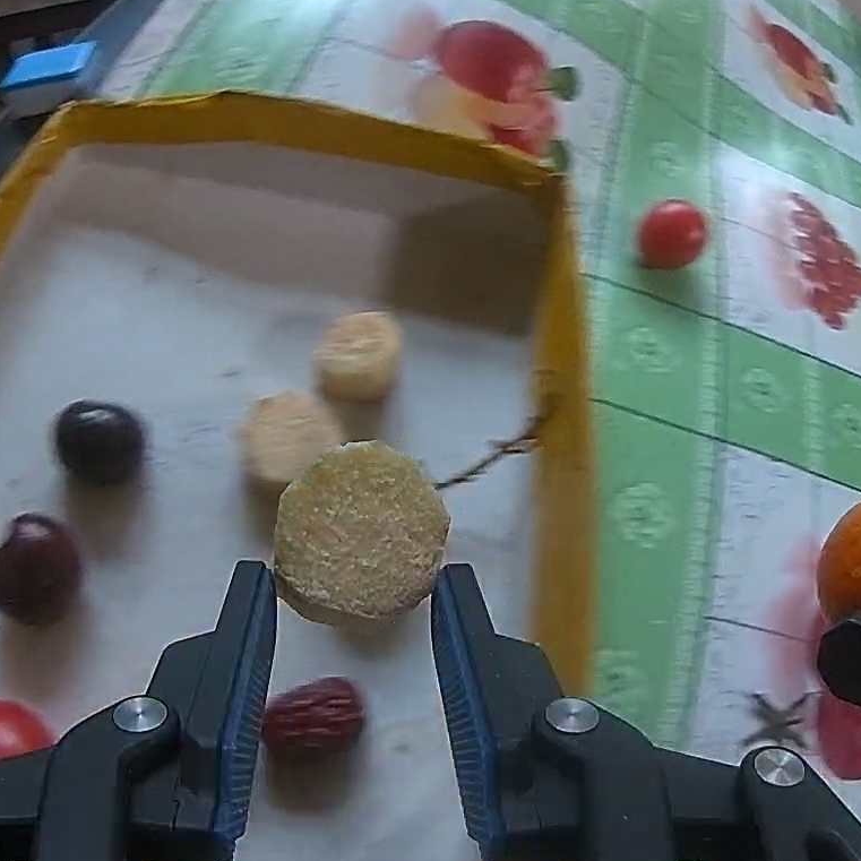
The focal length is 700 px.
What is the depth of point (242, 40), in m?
0.272
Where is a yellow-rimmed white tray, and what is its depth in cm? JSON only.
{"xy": [568, 362], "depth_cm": 19.1}
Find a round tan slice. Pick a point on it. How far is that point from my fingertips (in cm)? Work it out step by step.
Where the fingertips would meet: pixel (349, 603), depth ≈ 13.1 cm
Round tan slice: pixel (361, 531), depth ≈ 12.0 cm
Ahead = object depth - fingertip depth = 12.0 - 13.1 = -1.1 cm
Right of the fingertips ≈ 0.2 cm
Down from the fingertips ≈ -1.6 cm
Straight-line distance = √(ahead² + right² + down²) = √((-1.1)² + 0.2² + (-1.6)²) = 2.0 cm
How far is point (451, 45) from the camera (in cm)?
28.3
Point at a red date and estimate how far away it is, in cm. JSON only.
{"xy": [313, 712], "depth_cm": 16.2}
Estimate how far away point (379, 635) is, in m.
0.187
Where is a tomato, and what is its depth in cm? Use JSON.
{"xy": [2, 728], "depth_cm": 14.4}
